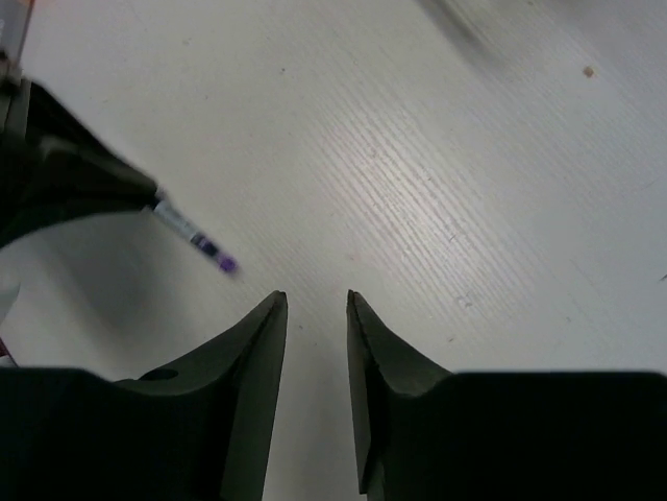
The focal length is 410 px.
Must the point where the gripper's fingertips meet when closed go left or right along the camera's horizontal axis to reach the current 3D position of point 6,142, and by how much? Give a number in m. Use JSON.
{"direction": "left", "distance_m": 0.100}

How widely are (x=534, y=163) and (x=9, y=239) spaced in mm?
268

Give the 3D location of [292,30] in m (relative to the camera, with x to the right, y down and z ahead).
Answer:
(-0.027, -0.146, 0.263)

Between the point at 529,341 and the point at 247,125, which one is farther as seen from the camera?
the point at 247,125

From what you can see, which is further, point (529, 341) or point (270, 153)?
point (270, 153)

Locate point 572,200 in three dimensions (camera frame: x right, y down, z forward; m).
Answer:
(0.141, -0.033, 0.239)

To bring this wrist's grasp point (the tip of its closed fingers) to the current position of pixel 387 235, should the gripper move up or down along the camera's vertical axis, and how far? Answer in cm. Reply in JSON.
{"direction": "up", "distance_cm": 3.0}

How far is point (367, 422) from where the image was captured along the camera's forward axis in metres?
0.084

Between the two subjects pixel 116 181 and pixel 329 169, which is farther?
pixel 329 169

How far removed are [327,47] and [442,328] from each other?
0.623 ft

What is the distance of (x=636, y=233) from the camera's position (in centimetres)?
23.4

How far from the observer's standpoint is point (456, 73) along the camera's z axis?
250mm

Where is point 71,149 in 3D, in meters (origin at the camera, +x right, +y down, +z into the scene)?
(-0.107, -0.044, 0.165)

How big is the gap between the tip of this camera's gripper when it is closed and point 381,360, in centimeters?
6.6

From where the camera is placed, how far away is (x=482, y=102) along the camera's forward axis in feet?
0.813

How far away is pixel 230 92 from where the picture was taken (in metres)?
0.265

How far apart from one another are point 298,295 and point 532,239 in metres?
0.144

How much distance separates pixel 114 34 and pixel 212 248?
165 millimetres

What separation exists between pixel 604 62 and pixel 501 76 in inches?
2.37

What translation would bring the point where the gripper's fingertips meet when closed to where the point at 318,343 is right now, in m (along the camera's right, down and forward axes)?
(-0.003, 0.037, 0.101)

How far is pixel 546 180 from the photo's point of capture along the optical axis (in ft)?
0.792

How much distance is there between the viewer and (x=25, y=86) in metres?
0.181

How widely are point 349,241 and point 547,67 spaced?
160 mm

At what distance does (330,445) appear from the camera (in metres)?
0.246

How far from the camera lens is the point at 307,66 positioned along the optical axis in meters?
0.261
